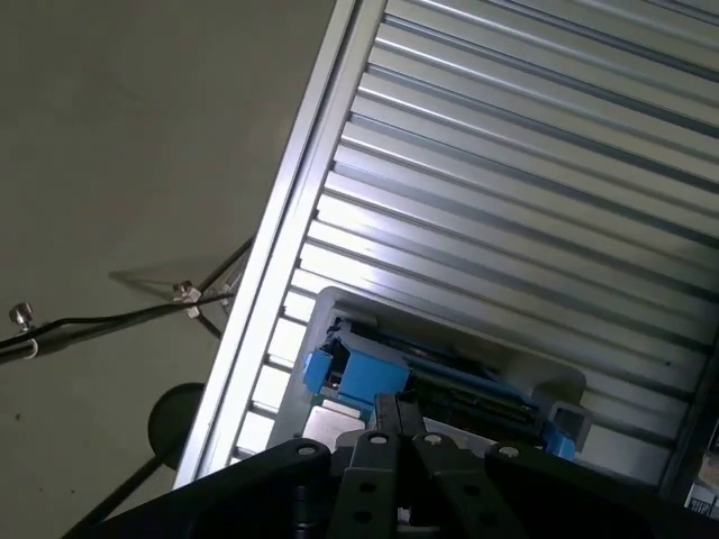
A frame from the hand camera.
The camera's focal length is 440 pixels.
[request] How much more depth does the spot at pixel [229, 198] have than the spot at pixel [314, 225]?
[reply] 80.3 cm
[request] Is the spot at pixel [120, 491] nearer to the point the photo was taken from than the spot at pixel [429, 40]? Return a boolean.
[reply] false
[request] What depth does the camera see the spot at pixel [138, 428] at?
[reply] 117.8 cm
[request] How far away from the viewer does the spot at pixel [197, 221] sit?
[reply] 114.7 cm
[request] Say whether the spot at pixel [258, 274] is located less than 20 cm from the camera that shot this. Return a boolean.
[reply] false
